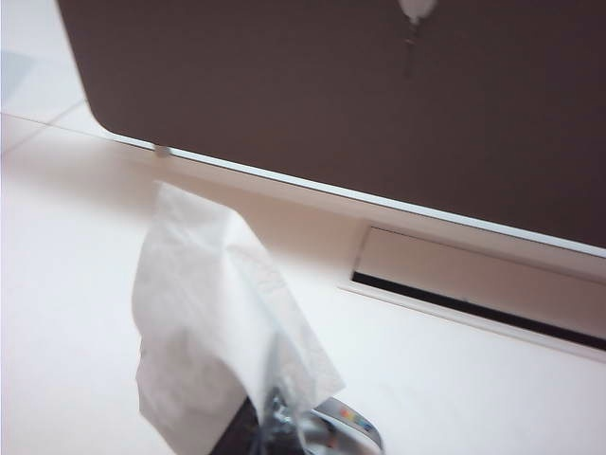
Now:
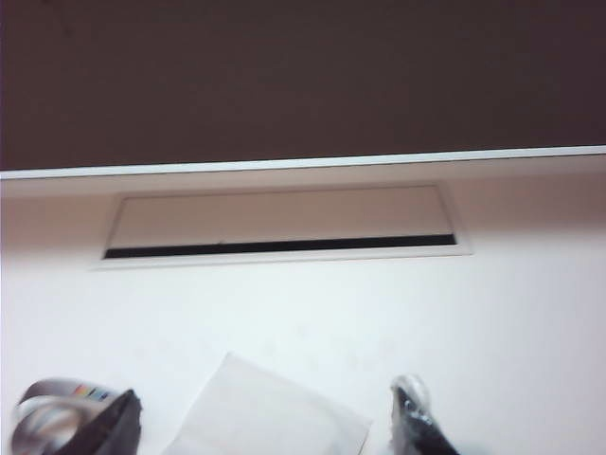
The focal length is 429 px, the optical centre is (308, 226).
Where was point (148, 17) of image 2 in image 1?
[489, 79]
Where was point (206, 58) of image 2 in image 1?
[523, 127]
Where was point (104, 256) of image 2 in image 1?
[352, 278]
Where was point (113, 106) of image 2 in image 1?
[403, 145]
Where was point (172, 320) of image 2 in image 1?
[420, 368]
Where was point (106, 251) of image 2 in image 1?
[353, 273]
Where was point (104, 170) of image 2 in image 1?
[352, 193]
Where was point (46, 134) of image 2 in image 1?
[328, 151]
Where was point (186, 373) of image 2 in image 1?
[435, 430]
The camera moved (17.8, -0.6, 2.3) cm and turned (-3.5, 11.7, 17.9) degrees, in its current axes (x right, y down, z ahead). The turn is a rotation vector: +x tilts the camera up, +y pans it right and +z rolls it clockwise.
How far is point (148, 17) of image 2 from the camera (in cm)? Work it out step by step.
In image 1: (489, 79)
Lens distortion: small
Corrected for the turn = (489, 79) rotated by (3.5, -11.7, -17.9) degrees = (342, 23)
Shift in x = 342 - 148 = 194 px
Pixels from centre = 342 - 308 = 34 px
Depth = (focal length × move right - pixels from centre × move ahead) / shift = (429 × 17.8 - 34 × 2.3) / 194 = (7636.2 - 78.2) / 194 = 7558 / 194 = 39.0 cm
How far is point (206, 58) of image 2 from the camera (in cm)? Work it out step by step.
In image 1: (523, 127)
Lens distortion: small
Corrected for the turn = (523, 127) rotated by (3.5, -11.7, -17.9) degrees = (385, 61)
Shift in x = 385 - 206 = 179 px
Pixels from centre = 385 - 308 = 77 px
Depth = (focal length × move right - pixels from centre × move ahead) / shift = (429 × 17.8 - 77 × 2.3) / 179 = (7636.2 - 177.1) / 179 = 7459.1 / 179 = 41.7 cm
